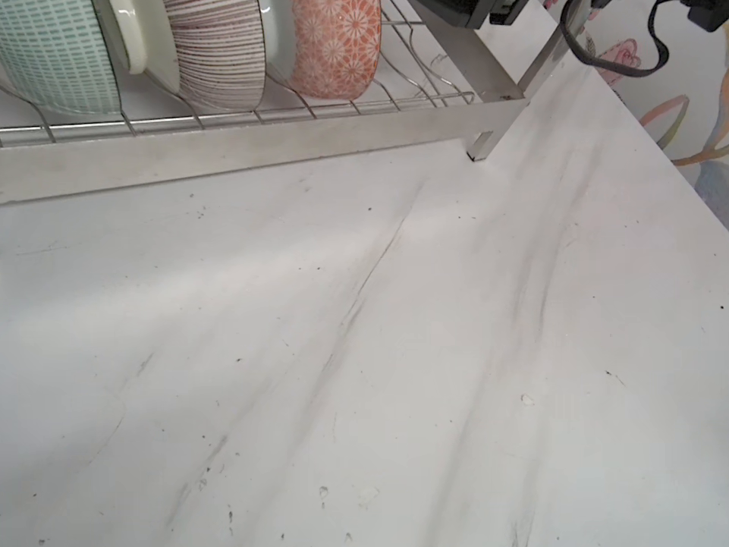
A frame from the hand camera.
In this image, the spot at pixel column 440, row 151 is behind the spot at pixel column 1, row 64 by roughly 235 mm.
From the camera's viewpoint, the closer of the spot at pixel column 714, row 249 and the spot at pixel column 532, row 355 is the spot at pixel column 532, row 355.
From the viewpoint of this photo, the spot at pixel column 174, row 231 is 292 mm away.
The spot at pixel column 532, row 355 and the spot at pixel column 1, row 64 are 342 mm apart.
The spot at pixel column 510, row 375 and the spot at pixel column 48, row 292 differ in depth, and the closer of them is the spot at pixel column 48, row 292.
